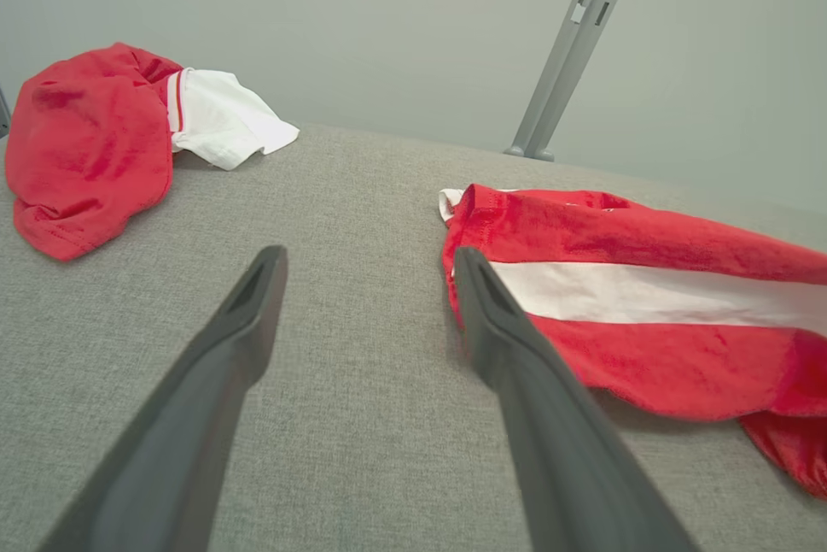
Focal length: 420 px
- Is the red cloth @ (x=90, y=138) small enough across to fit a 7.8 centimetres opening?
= no
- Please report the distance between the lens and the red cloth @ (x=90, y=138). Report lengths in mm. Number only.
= 280
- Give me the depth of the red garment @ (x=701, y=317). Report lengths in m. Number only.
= 0.220
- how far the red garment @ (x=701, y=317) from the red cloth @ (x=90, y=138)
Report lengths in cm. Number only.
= 39.1
